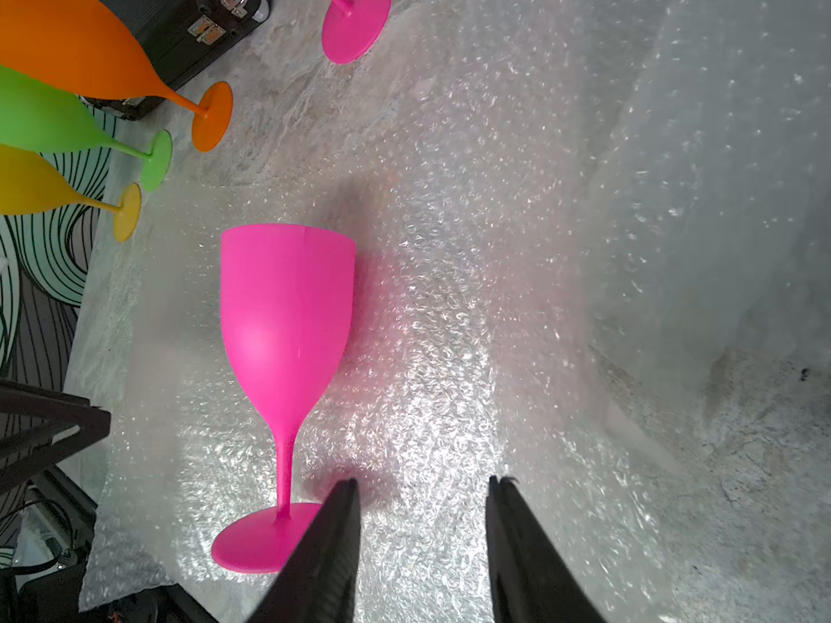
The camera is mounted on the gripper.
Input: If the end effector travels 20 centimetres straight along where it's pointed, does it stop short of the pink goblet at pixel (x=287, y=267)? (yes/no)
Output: no
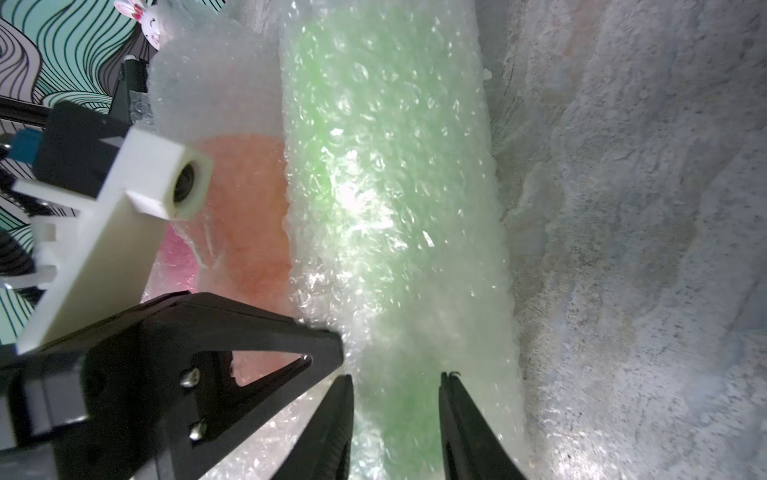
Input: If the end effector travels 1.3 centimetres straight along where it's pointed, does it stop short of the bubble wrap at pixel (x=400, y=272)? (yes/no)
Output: yes
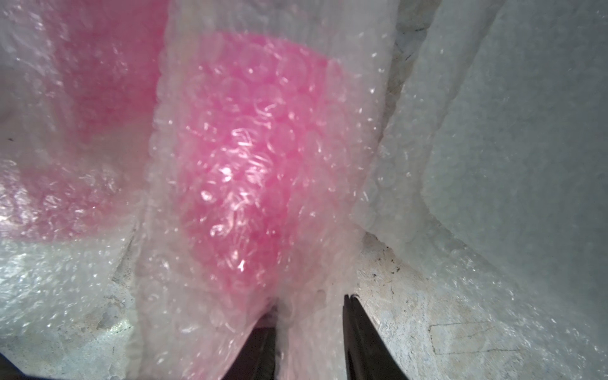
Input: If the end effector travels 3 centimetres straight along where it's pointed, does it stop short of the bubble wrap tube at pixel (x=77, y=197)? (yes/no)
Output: yes
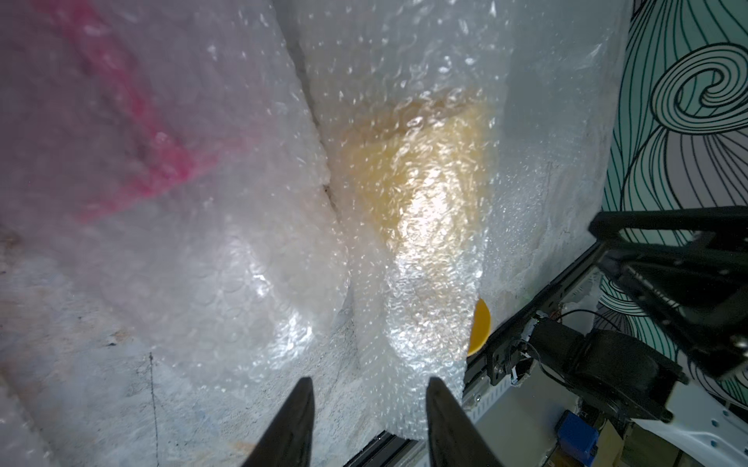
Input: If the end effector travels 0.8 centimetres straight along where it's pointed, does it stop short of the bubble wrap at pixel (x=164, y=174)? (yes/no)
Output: yes
